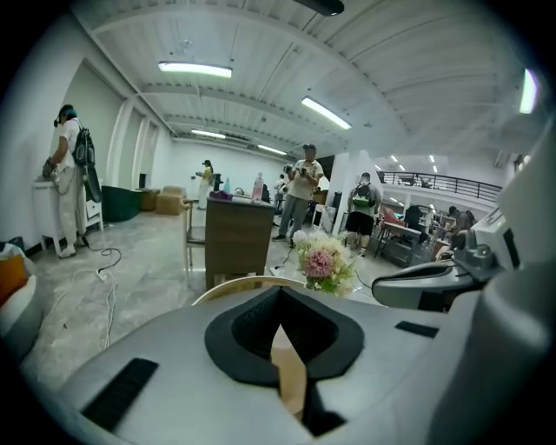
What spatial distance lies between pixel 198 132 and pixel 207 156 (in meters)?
1.02

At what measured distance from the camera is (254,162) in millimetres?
4965

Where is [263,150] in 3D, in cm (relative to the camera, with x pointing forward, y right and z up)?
(489.1, -59.1, 283.7)

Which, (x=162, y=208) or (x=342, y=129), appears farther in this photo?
(x=342, y=129)

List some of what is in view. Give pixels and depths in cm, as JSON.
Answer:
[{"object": "wooden cabinet", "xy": [239, 239], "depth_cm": 86.5}]

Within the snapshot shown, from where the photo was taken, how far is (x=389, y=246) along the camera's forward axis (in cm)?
227.9

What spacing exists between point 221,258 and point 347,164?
4.39m

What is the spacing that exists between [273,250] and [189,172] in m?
4.60

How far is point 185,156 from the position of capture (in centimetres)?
400.2

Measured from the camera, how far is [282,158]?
5.17 metres

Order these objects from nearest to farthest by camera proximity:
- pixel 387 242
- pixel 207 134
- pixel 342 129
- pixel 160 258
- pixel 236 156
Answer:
pixel 160 258, pixel 387 242, pixel 342 129, pixel 207 134, pixel 236 156

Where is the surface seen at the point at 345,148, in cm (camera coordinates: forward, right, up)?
(344.4, 204.5, 222.9)

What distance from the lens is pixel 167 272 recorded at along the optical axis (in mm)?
929

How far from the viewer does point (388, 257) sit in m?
2.28

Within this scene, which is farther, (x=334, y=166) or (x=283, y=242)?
(x=334, y=166)

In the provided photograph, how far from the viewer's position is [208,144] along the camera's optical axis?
4210 millimetres

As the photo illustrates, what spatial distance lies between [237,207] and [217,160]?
477.6 centimetres

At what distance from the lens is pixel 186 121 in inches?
113.76
